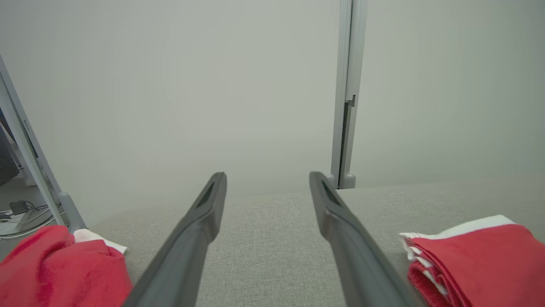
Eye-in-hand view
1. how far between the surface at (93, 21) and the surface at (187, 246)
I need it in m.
0.766
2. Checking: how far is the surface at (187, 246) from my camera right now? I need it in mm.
64
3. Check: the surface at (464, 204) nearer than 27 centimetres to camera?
no
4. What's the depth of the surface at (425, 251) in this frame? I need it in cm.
19.6
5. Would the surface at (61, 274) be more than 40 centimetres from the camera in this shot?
no
